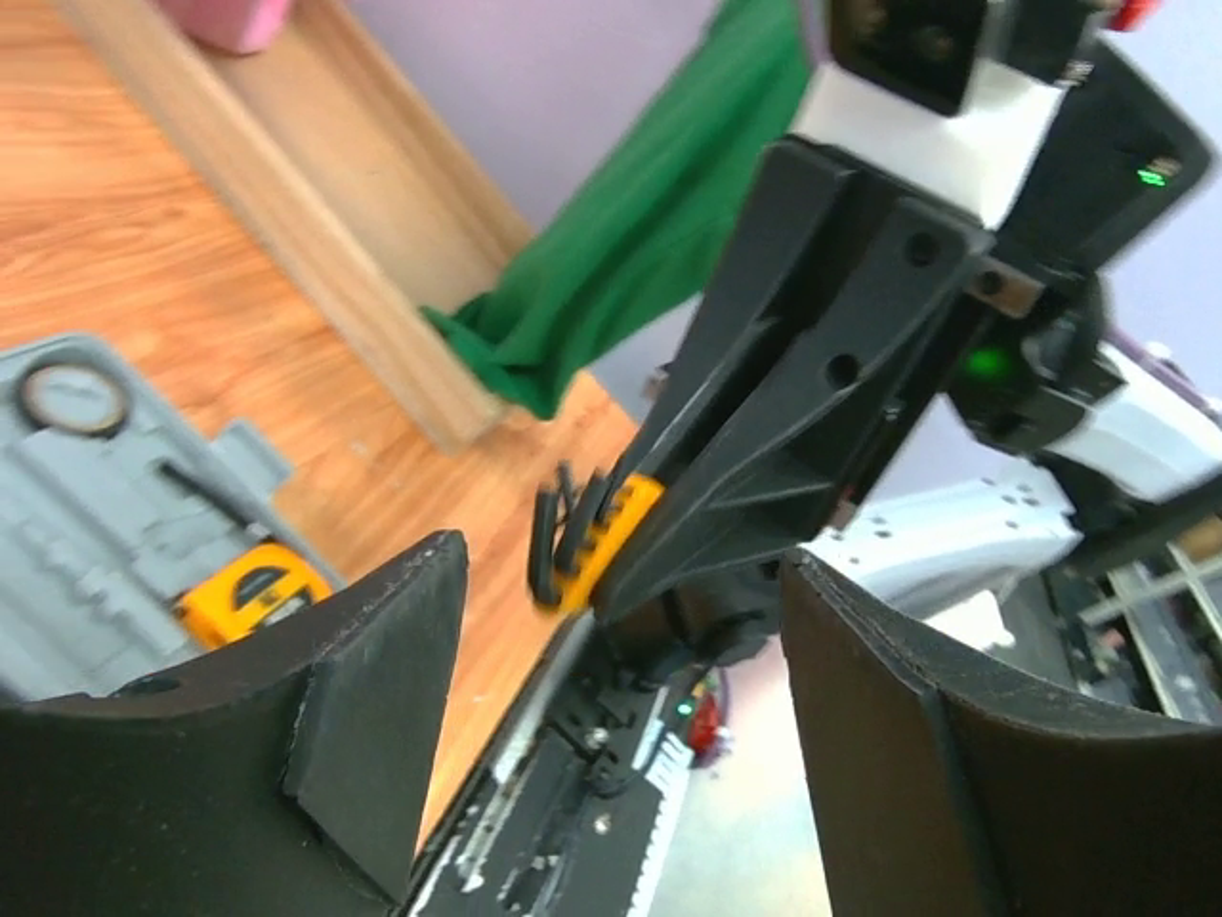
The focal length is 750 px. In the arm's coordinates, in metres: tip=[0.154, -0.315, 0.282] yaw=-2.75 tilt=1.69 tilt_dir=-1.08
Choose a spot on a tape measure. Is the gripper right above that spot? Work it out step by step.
Tape measure: pixel (270, 583)
Where the gripper would land: (155, 903)
Offset right in the picture ≈ -0.019 m (measured in the arm's xy plane; from this camera angle, the point appears right of the landing spot)
Offset up in the picture ≈ 0.128 m
Picture right, in the arm's axes = (cos(yaw), sin(yaw)) = (cos(-2.75), sin(-2.75)) = (-0.924, -0.382)
Picture up, in the arm's axes = (-sin(yaw), cos(yaw)) = (0.382, -0.924)
Move = offset right × picture right + offset up × picture up = -0.019 × (-0.924, -0.382) + 0.128 × (0.382, -0.924) = (0.066, -0.111) m
Goal = tip + move = (0.154, -0.315) + (0.066, -0.111) = (0.220, -0.426) m
Length of the move = √(0.066² + (-0.111)²) = 0.129 m
Lined up (within 0.02 m)? 0.129 ≥ 0.02, so no
